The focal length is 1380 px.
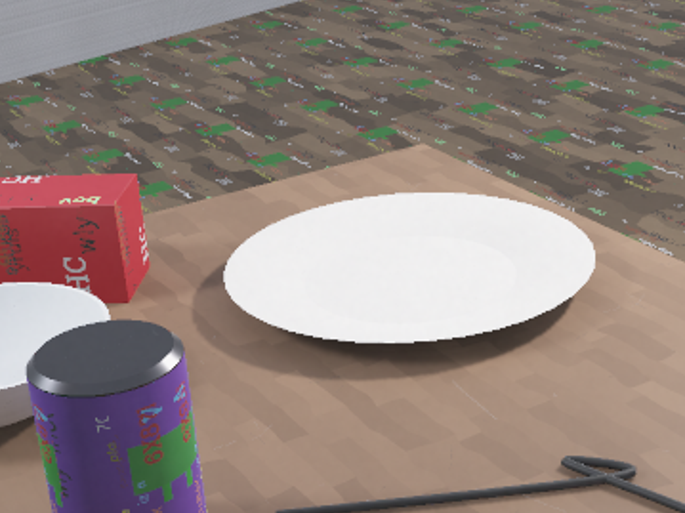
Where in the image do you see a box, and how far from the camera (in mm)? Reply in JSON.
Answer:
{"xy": [52, 233], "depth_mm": 960}

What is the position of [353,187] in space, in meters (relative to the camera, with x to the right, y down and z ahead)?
(0.010, -0.057, 1.156)

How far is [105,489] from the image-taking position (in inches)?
25.51

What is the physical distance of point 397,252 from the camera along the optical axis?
1012mm

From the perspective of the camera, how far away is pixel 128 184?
983 mm

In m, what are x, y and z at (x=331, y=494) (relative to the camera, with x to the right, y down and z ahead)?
(-0.006, 0.126, 0.730)

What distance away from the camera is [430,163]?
3.934ft

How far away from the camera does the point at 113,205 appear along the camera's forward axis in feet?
3.104

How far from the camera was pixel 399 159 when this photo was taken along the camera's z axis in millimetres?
1214

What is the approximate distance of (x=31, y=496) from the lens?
2.470 ft

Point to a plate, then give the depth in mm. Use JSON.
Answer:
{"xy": [409, 267], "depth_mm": 985}

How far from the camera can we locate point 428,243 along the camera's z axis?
1.025 m
